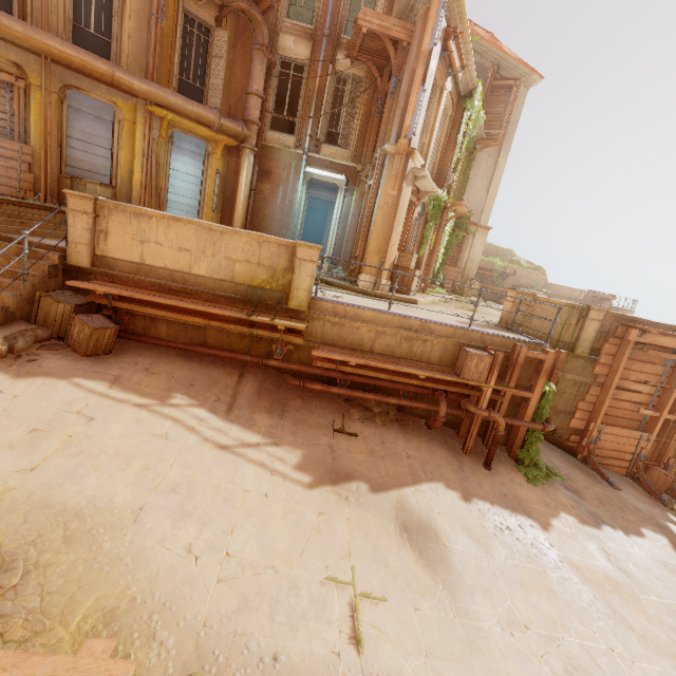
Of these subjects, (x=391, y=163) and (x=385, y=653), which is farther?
(x=391, y=163)

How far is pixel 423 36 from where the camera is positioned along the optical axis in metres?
10.1

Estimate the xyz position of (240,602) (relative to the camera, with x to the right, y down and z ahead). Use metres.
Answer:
(-1.06, 2.87, 3.66)

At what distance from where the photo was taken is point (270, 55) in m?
11.9

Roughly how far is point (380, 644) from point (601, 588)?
475 centimetres

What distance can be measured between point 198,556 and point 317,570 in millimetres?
1495

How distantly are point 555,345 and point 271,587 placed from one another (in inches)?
402

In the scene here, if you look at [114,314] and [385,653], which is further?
[114,314]

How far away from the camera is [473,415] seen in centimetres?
798

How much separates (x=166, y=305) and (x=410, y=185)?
8698 millimetres

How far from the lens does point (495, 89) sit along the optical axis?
18.7m

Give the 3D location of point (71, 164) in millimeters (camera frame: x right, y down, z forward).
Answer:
(-8427, -5490, 10680)

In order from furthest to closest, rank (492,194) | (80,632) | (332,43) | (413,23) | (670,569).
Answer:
(492,194) > (332,43) > (413,23) > (670,569) > (80,632)

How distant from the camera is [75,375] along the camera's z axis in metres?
5.84

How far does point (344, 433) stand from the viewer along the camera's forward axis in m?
7.31

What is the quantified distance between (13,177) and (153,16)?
646 cm

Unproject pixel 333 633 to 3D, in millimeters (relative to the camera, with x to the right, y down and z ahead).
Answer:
(-52, 3219, 3686)

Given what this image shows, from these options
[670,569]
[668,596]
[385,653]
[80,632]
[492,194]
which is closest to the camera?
[80,632]

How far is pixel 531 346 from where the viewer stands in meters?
8.34

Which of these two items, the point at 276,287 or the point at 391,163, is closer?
the point at 276,287

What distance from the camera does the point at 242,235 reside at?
7.35 m

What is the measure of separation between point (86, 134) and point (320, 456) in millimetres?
12333

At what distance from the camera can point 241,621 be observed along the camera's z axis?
3.48m
